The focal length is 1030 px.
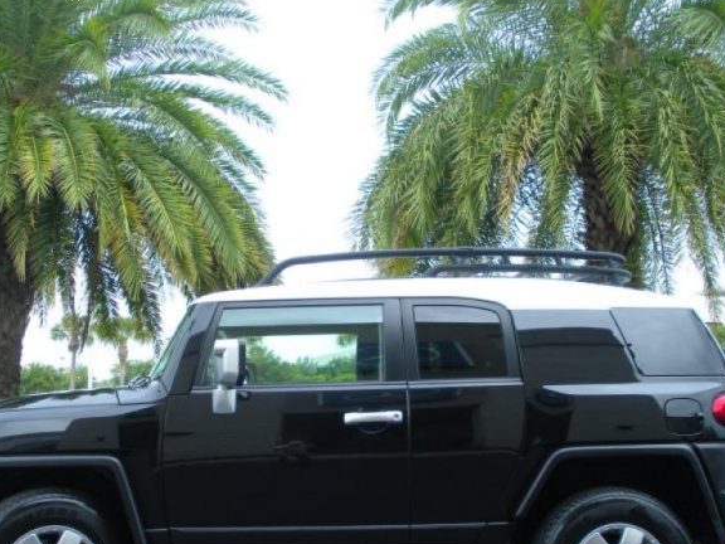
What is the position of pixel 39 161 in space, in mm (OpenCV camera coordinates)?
(-3418, -1167, 10806)

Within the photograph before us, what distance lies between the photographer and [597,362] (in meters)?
5.86

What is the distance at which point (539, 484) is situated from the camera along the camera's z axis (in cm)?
560

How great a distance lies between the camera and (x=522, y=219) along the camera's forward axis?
41.4 ft

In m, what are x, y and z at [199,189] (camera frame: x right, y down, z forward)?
(-1.96, -0.99, 12.37)

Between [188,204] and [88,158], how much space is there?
1365 mm

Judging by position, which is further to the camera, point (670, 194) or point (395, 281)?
point (670, 194)

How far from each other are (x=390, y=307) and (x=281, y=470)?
1.11 metres

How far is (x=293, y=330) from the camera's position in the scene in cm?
584

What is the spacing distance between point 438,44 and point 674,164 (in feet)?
11.1

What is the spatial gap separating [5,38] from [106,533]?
8.36 metres

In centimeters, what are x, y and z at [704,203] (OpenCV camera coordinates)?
(381, -76, 1170)

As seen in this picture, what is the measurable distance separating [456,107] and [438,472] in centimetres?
729

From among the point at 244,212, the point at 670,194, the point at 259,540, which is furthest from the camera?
the point at 244,212

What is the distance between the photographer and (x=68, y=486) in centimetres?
576

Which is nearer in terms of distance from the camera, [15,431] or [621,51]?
[15,431]

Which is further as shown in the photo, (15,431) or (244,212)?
(244,212)

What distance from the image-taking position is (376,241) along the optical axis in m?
12.6

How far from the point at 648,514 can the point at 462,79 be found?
8239 mm

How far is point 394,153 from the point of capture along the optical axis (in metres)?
12.9

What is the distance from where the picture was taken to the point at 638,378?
19.2 feet

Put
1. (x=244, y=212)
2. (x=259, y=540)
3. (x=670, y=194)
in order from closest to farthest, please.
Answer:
1. (x=259, y=540)
2. (x=670, y=194)
3. (x=244, y=212)

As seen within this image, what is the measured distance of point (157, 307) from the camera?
522 inches
